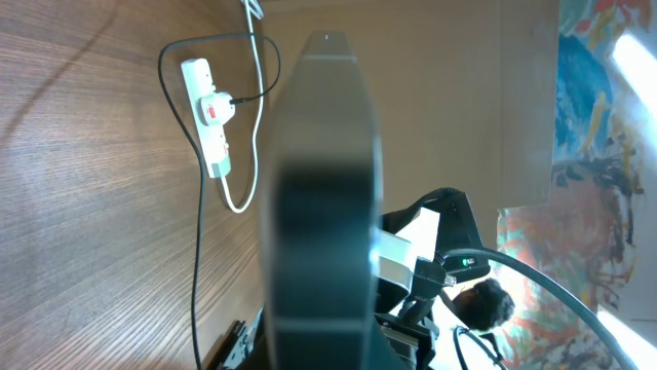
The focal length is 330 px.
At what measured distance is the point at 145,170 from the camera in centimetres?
43.7

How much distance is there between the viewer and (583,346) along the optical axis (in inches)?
104.06

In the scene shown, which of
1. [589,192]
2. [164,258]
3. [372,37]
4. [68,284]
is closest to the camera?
[68,284]

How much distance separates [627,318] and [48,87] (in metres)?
3.598

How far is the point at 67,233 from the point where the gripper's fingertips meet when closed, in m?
0.342

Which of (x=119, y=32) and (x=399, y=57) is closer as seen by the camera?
(x=119, y=32)

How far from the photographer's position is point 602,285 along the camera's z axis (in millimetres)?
2538

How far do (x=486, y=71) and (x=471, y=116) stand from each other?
0.123 meters

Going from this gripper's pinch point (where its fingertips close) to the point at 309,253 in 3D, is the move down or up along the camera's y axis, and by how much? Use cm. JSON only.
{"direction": "up", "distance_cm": 2.3}

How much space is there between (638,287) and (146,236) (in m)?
3.394

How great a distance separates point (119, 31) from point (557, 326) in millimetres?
3318

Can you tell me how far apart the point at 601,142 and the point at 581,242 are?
750 millimetres

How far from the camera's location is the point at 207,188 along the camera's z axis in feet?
1.953

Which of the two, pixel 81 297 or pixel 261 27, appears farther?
pixel 261 27

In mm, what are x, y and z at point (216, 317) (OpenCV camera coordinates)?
(-207, 240, 607)

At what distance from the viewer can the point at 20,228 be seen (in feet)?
0.920

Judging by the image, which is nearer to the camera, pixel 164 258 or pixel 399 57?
pixel 164 258

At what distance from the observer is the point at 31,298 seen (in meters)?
0.287

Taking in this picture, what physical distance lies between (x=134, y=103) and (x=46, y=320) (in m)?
0.259

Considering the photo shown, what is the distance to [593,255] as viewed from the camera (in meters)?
2.505

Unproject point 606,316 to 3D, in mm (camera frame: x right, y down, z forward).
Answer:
(1953, 915, 2320)

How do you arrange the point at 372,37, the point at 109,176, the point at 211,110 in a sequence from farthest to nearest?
the point at 372,37 → the point at 211,110 → the point at 109,176

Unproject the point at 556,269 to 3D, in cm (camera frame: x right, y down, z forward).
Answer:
(176.4, 64.8, 255.1)

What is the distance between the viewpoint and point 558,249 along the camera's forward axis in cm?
252.0

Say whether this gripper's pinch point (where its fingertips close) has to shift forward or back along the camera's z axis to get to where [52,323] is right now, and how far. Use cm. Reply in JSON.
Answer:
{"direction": "forward", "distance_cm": 21.0}

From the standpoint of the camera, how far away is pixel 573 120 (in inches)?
91.82

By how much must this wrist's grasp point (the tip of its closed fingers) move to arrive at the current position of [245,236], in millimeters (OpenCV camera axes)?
(-189, 83, 667)
